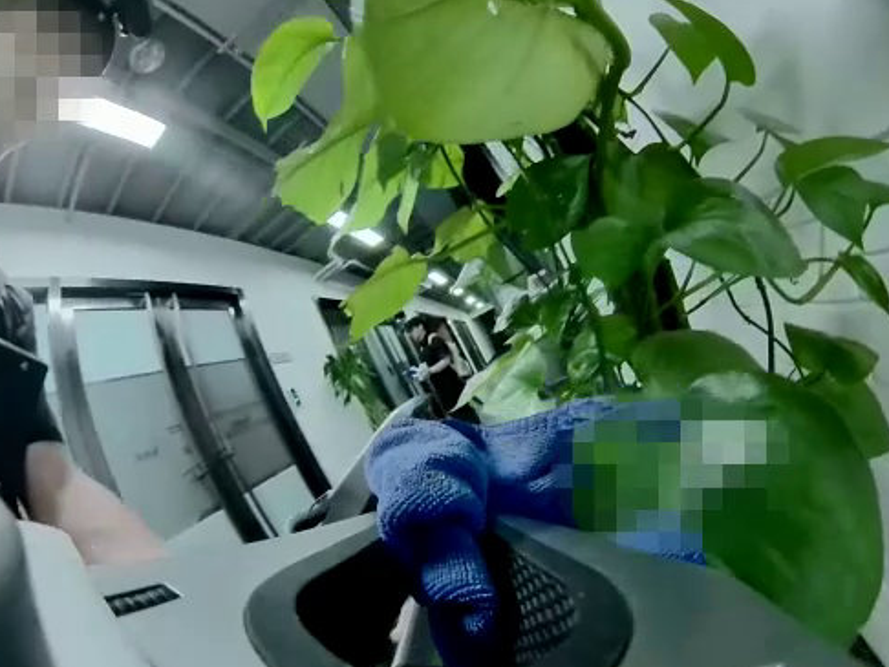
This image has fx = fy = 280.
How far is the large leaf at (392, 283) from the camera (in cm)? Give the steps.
Physical span ≈ 17.5 cm
Opposite edges: (350, 329), (418, 256)
Span in pixels = √((418 - 350)² + (329 - 256)²) = 100 px
Distance from the camera = focal length × physical span / span in pixels = 280 × 17.5 / 100 = 49.0 cm
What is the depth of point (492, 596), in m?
0.065
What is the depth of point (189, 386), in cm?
174.1
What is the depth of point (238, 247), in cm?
267.5
